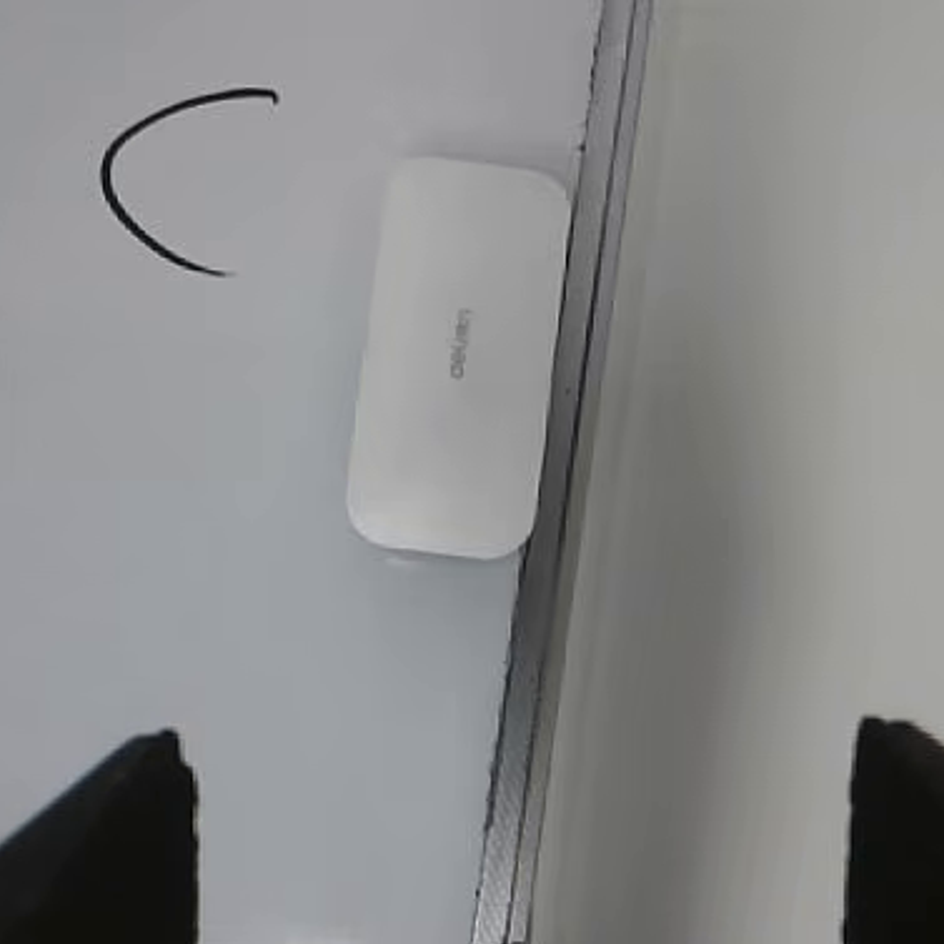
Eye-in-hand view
Operator: If the white plastic eraser seen at <456, 386> marks the destination, how far should the separate thin black stroke seen at <234, 93> travel left/right, up/down and forward/back as the camera sees it?
Robot: Right 82 mm, down 109 mm, back 26 mm
Operator: Would the gripper, opening to 32 mm, be too small for the white plastic eraser? True or false?
Robot: True
